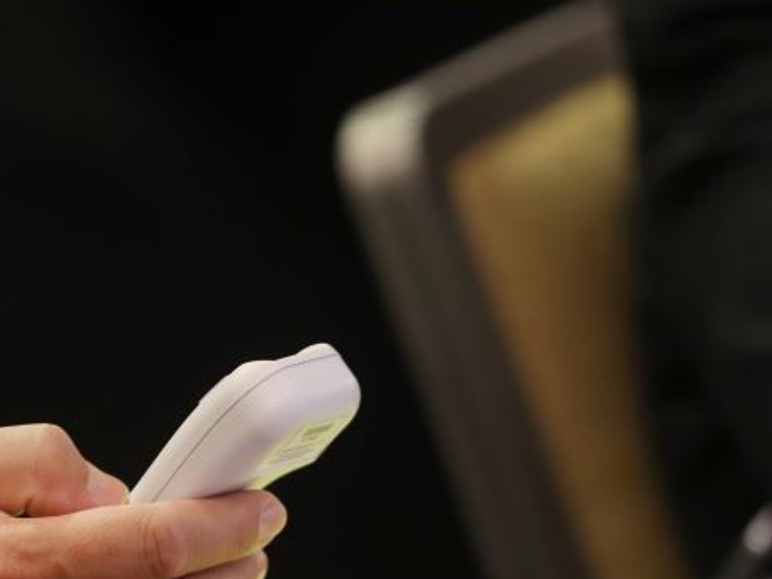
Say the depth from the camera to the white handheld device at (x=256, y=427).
about 82.3 centimeters
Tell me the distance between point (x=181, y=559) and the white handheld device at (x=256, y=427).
about 4.4 centimeters
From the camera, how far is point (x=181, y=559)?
about 84.6 centimeters
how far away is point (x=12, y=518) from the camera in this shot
about 85.6 centimeters
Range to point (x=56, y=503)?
about 87.2 centimeters
